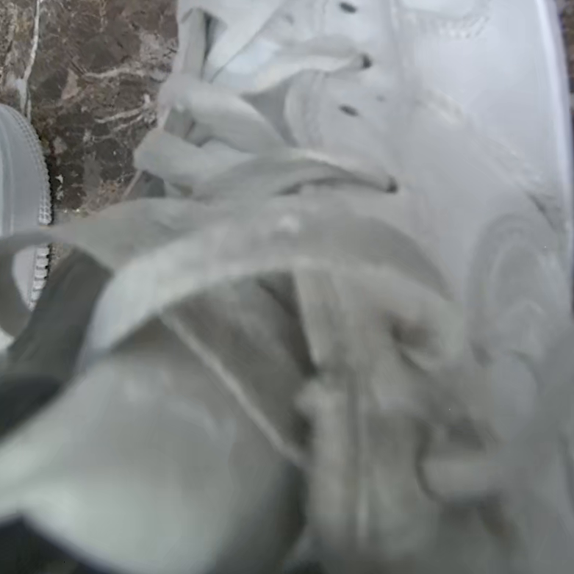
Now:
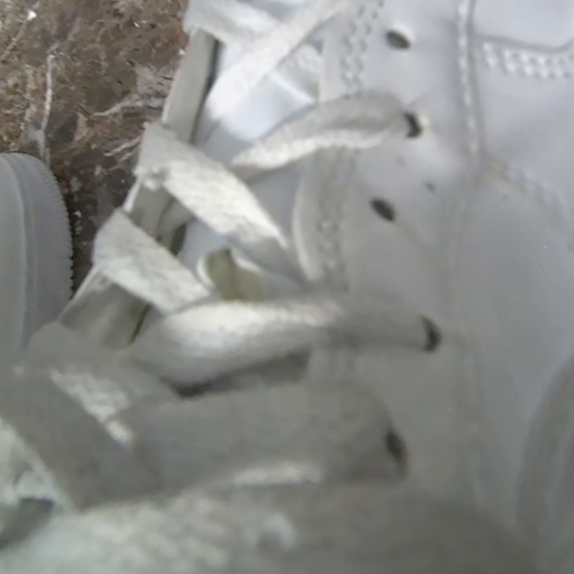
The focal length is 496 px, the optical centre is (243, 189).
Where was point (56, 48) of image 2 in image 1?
out of view
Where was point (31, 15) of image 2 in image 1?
out of view
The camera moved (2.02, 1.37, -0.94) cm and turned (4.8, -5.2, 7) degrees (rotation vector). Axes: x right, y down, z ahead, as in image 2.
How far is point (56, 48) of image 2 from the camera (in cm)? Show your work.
Same point in image 1: out of view, so can't triangulate
Estimated depth ≈ 30.1 cm
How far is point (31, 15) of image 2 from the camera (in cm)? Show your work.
Same point in image 1: out of view, so can't triangulate
Estimated depth ≈ 32.3 cm
